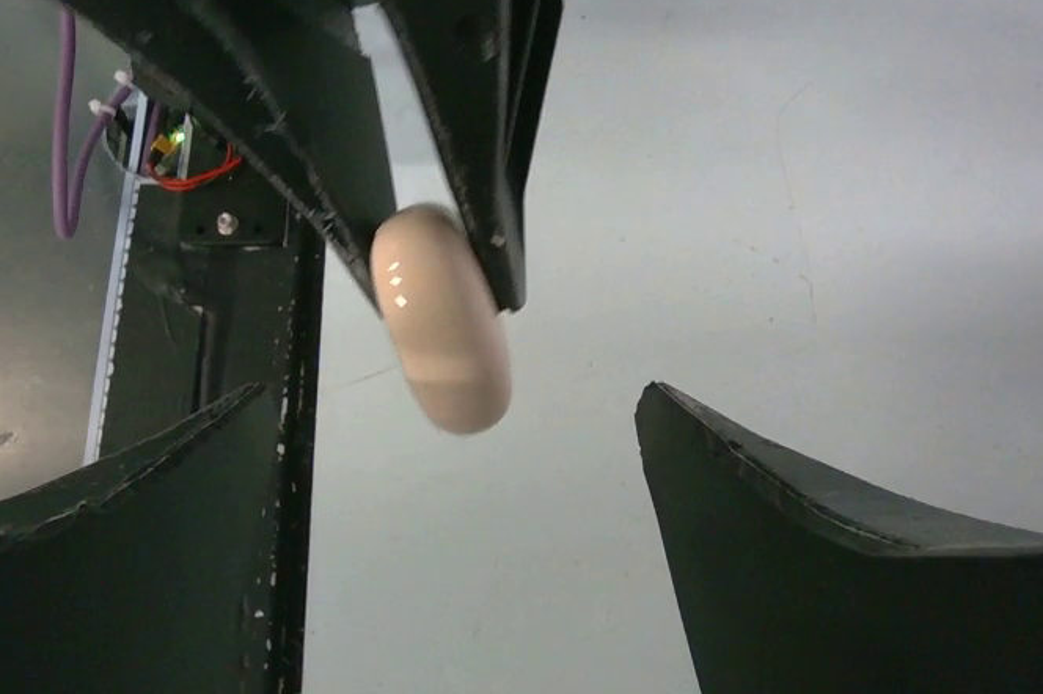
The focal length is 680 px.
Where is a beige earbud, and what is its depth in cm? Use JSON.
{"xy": [435, 300], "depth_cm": 14.2}
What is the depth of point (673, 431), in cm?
12.4
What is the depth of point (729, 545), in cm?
10.0
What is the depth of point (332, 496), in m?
0.41
